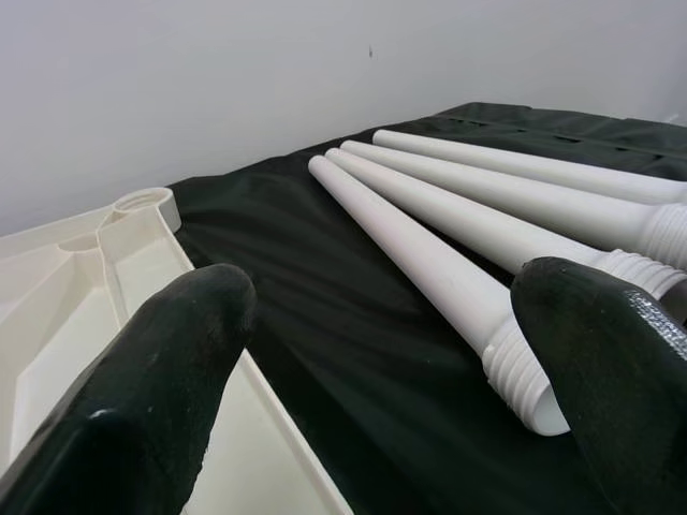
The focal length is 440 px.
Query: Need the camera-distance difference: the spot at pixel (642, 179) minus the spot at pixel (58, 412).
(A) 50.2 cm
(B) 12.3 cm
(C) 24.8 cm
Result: (C) 24.8 cm
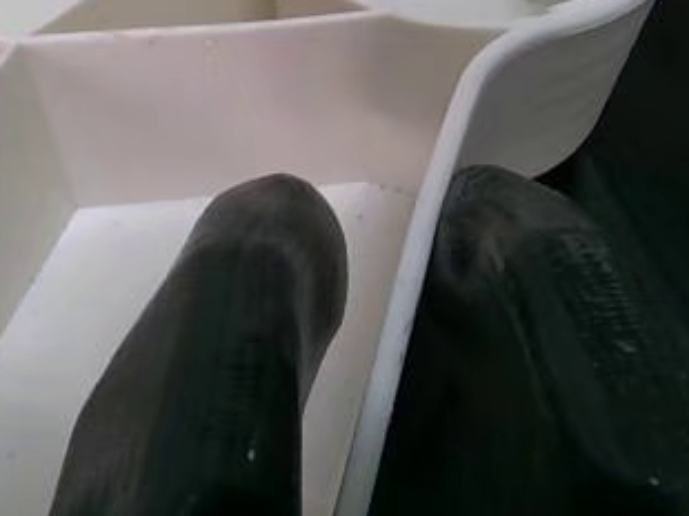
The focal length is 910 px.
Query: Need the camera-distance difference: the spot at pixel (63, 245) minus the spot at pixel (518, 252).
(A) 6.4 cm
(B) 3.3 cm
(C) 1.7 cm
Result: (A) 6.4 cm
